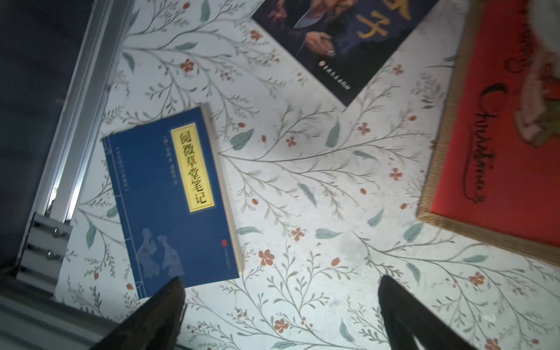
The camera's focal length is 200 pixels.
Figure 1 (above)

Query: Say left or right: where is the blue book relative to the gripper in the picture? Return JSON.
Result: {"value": "left"}
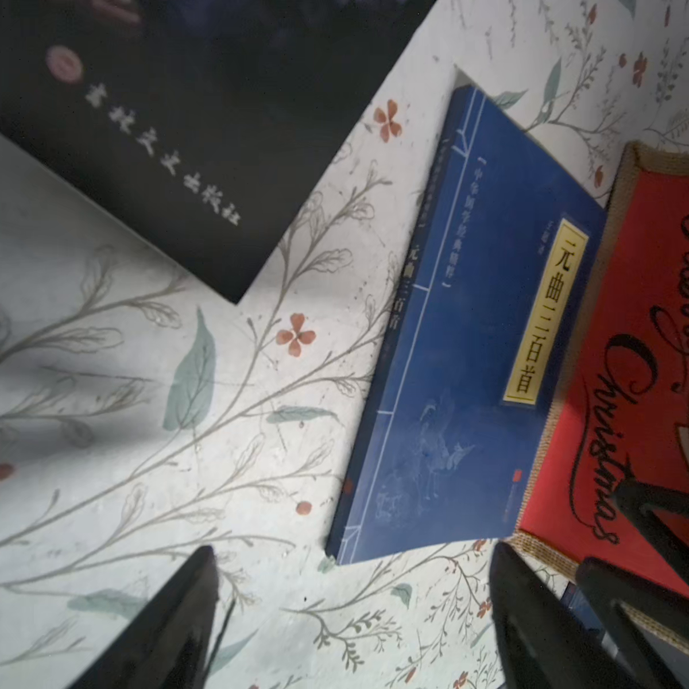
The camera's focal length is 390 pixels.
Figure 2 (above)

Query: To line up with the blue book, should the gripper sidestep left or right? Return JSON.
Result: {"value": "right"}
